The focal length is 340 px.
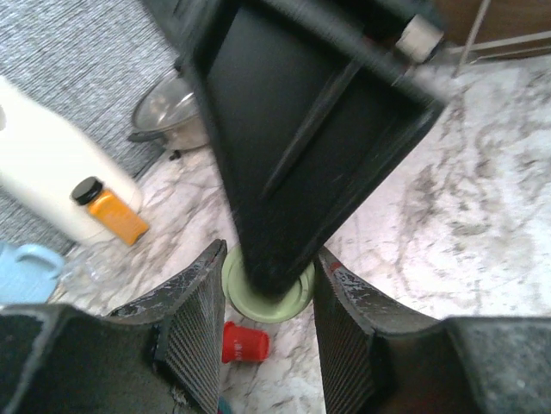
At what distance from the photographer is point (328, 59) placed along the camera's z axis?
0.289 feet

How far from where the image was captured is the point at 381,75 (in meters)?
0.081

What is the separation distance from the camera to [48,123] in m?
0.445

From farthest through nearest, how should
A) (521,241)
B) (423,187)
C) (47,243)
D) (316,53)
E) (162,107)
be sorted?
(162,107)
(47,243)
(423,187)
(521,241)
(316,53)

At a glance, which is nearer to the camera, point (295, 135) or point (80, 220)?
point (295, 135)

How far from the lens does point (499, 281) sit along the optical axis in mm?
264

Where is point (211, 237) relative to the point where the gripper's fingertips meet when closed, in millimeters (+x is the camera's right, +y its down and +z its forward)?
(-77, 20, 290)

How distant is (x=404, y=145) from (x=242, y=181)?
4.7 cm

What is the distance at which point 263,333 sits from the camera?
0.300 meters

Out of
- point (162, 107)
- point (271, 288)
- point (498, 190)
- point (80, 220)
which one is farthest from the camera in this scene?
point (162, 107)

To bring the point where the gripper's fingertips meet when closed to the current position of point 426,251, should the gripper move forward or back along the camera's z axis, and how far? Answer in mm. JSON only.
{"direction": "forward", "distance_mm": 156}

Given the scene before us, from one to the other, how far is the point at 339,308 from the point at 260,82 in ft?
0.204

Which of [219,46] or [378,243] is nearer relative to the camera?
[219,46]

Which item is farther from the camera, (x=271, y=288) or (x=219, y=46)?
(x=271, y=288)

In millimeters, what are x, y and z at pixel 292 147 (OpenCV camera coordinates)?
(5, -17, 96)

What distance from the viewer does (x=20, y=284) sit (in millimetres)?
457

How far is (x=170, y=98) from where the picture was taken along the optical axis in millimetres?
673

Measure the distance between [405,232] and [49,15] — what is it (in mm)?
632

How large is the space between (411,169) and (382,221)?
7.6cm

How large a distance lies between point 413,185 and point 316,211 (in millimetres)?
290

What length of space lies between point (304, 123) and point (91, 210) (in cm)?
43.3

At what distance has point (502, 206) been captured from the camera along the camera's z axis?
0.995 feet

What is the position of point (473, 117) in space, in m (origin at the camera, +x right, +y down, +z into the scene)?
(0.229, -0.105, 0.386)

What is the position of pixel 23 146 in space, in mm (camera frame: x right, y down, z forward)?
(-318, -78, 422)

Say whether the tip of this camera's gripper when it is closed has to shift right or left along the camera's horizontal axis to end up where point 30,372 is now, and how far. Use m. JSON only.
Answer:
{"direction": "left", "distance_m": 0.016}

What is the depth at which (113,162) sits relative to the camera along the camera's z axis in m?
0.536

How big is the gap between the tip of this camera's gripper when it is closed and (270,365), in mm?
191
